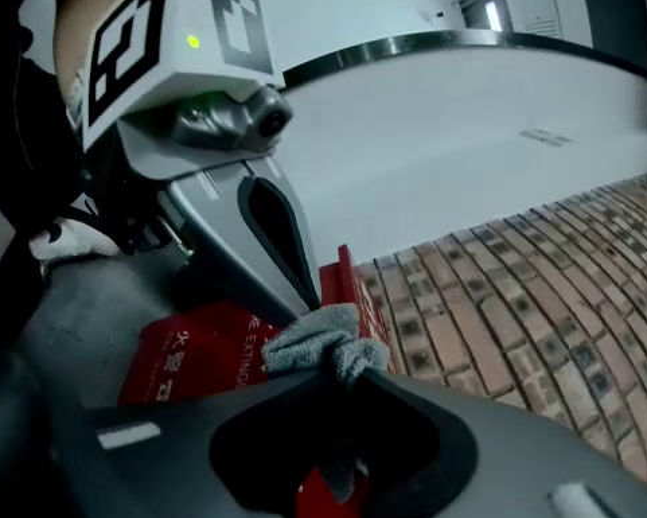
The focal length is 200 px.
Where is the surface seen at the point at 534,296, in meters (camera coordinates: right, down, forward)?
(0.437, 0.075, 0.289)

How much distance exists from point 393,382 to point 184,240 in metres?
0.115

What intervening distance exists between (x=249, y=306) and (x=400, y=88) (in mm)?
653

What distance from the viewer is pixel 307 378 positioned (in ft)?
0.293

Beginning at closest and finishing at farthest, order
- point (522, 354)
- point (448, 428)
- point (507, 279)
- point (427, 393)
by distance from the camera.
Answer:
point (448, 428), point (427, 393), point (522, 354), point (507, 279)

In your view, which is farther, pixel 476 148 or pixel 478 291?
pixel 476 148

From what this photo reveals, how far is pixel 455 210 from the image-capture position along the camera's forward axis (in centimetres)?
51.1

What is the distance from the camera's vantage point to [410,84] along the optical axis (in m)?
0.437

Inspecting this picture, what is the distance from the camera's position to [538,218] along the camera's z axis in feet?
1.352

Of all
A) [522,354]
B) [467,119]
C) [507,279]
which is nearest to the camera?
[522,354]

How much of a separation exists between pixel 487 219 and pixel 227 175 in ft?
2.238

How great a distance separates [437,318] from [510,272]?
217mm

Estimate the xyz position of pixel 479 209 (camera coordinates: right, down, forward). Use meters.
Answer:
(0.459, -0.156, 0.497)

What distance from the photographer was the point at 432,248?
1.709 feet

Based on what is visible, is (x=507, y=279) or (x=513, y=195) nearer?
(x=507, y=279)

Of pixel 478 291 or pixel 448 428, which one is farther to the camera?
pixel 478 291

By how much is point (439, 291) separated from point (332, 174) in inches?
17.81

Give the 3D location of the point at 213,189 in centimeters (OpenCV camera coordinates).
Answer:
(-4.9, -3.1, 8.5)

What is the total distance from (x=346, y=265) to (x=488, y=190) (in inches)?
21.28

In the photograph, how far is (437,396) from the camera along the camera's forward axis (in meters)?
0.059

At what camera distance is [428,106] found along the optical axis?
464 millimetres

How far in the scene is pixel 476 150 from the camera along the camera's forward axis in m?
0.459

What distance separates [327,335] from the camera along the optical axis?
0.108 m
